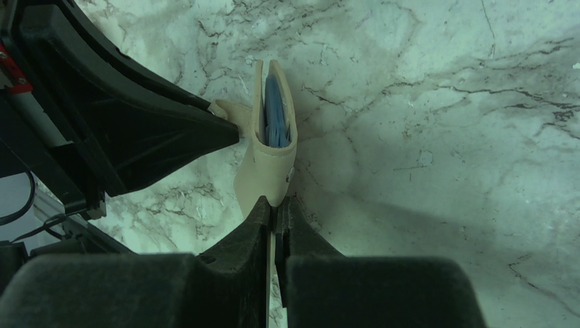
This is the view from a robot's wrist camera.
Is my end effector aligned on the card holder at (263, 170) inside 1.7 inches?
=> Yep
